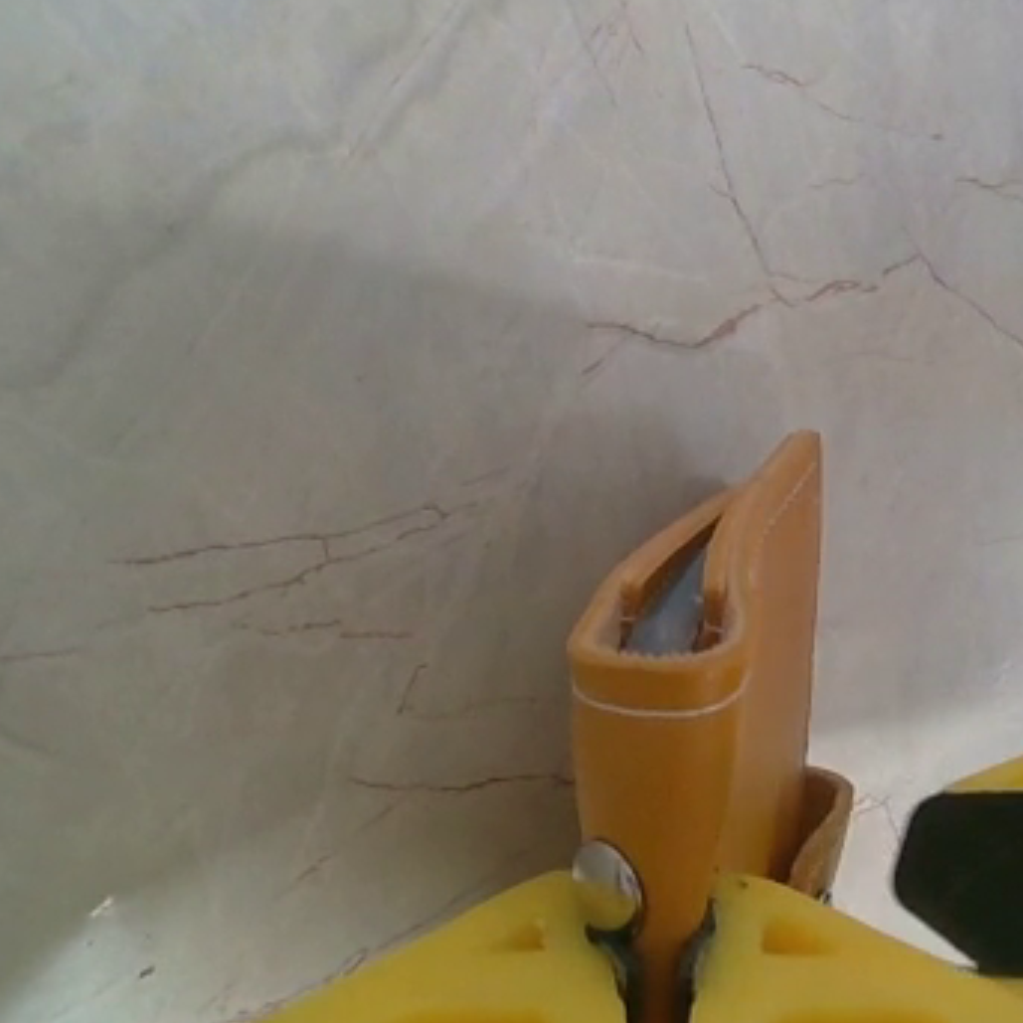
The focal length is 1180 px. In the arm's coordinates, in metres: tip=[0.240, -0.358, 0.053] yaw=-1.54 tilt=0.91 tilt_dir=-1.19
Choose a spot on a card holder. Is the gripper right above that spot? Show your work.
Card holder: pixel (711, 684)
Spot straight below the gripper: (383, 823)
Offset right in the picture ≈ -0.006 m, ignoring height (the point only appears right of the landing spot because of the viewpoint)
Offset up in the picture ≈ 0.025 m
Picture right, in the arm's axes = (cos(yaw), sin(yaw)) = (cos(-1.54), sin(-1.54)) = (0.031, -1.000)
Picture up, in the arm's axes = (-sin(yaw), cos(yaw)) = (1.000, 0.031)
Move = offset right × picture right + offset up × picture up = -0.006 × (0.031, -1.000) + 0.025 × (1.000, 0.031) = (0.025, 0.007) m
New position = tip + move = (0.240, -0.358) + (0.025, 0.007) = (0.265, -0.351) m
Length of the move = √(0.025² + 0.007²) = 0.026 m
Lined up (within 0.02 m)? 0.026 ≥ 0.02, so no
